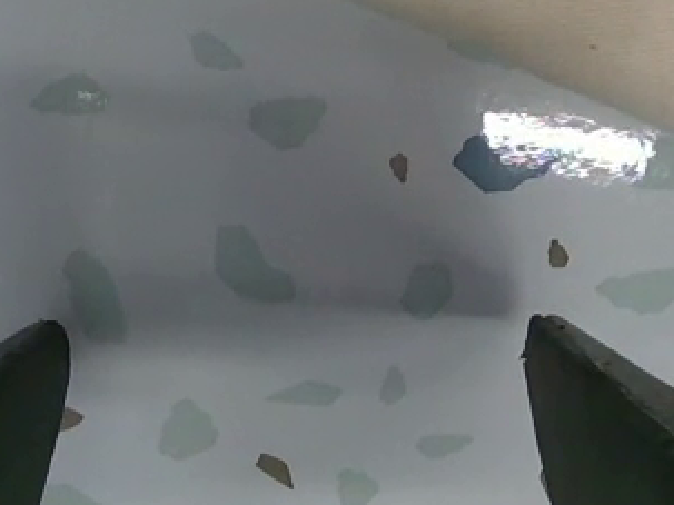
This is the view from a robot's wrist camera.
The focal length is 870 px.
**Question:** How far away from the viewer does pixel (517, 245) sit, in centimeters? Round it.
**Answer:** 15cm

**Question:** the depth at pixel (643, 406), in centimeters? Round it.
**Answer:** 10cm

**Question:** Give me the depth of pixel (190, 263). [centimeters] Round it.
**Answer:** 15cm

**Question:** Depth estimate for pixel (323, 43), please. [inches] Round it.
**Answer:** 5in

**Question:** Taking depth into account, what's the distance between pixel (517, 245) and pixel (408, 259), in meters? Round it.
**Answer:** 0.02m

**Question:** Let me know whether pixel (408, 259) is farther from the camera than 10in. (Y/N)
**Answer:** N

